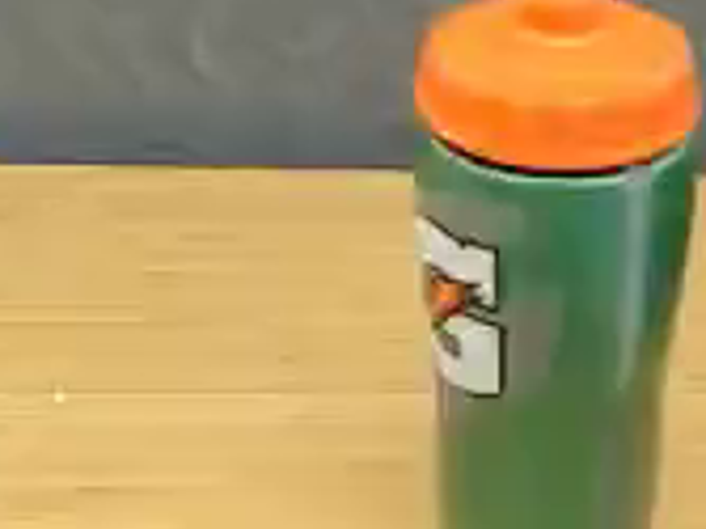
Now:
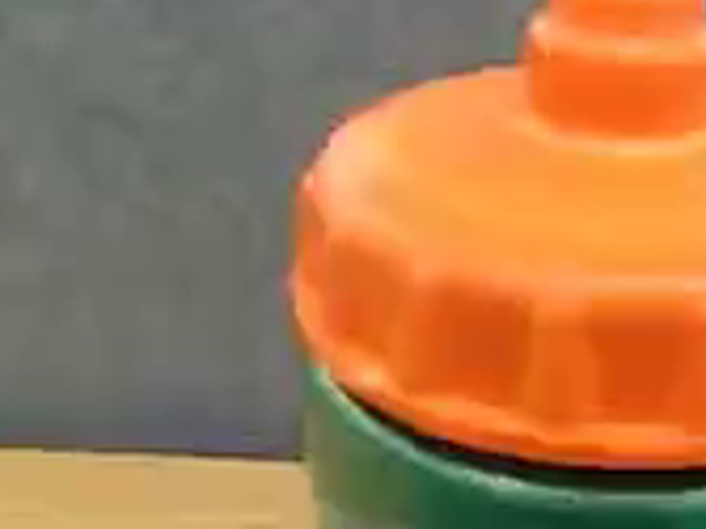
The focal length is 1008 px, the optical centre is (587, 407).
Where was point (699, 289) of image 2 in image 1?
moved
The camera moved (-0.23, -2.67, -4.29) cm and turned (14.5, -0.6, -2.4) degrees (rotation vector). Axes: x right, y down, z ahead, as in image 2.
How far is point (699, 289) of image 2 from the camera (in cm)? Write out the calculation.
Same point in image 1: it moved, so can't triangulate
Estimated depth ≈ 8.4 cm
